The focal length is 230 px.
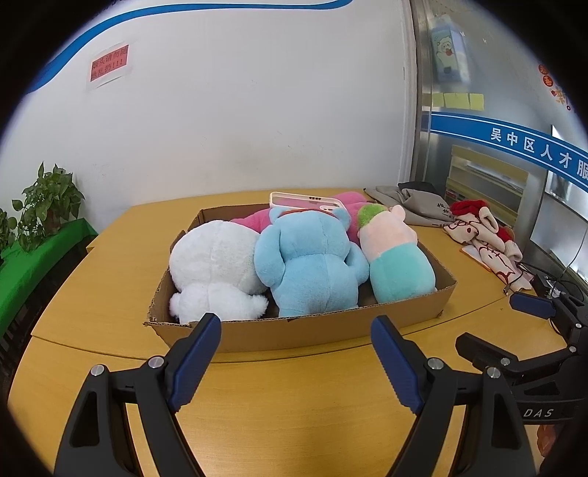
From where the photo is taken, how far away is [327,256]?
310 mm

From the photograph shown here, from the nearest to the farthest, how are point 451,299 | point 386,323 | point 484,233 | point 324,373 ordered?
point 386,323
point 324,373
point 451,299
point 484,233

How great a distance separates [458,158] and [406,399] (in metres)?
1.060

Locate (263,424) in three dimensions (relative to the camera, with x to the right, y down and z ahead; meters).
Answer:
(-0.036, 0.193, 0.202)

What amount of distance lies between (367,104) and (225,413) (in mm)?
1117

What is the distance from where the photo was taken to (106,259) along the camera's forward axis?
478 mm

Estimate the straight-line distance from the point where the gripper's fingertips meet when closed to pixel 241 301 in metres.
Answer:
0.171

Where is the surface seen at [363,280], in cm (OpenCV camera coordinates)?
(10.6, 4.2, 34.3)

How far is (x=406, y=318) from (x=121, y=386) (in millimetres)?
341

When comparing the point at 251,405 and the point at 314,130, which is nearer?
the point at 251,405

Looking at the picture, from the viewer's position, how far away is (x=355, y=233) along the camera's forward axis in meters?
0.389

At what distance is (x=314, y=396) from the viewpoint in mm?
235

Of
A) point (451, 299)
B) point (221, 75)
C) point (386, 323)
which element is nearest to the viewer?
point (386, 323)

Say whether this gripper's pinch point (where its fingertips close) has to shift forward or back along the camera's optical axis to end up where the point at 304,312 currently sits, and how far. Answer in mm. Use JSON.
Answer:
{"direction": "forward", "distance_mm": 157}

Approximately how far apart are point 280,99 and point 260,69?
16.4 cm

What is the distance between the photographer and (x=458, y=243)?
57.4cm

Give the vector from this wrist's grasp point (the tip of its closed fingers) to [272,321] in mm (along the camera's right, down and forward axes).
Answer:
(-24, 39, 109)

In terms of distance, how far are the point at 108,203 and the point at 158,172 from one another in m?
0.338

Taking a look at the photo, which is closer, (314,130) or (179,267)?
(179,267)

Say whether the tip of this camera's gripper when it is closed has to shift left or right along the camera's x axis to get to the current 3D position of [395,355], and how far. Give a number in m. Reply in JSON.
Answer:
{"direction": "right", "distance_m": 0.045}

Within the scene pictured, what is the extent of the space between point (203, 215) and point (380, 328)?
19.90 inches

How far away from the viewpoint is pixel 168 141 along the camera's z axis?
0.757 meters

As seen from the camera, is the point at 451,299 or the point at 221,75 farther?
the point at 221,75

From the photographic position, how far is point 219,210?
51.9 centimetres

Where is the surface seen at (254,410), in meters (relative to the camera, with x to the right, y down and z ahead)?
(-0.048, 0.184, 0.216)

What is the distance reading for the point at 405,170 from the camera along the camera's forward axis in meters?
0.997

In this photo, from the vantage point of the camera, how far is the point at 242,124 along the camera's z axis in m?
0.791
